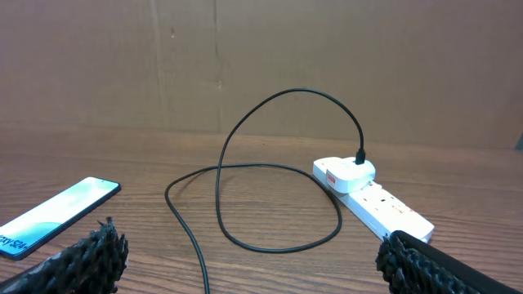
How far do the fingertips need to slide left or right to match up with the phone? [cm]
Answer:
Left by 29.7 centimeters
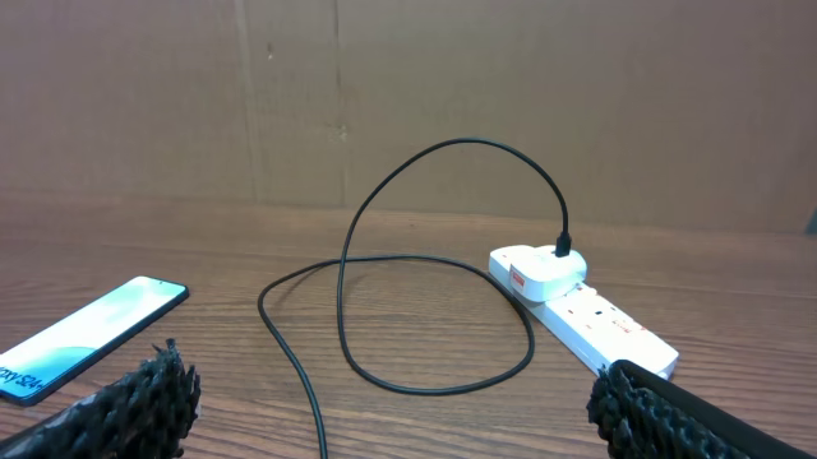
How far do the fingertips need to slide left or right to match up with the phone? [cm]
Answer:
Left by 29.7 centimeters
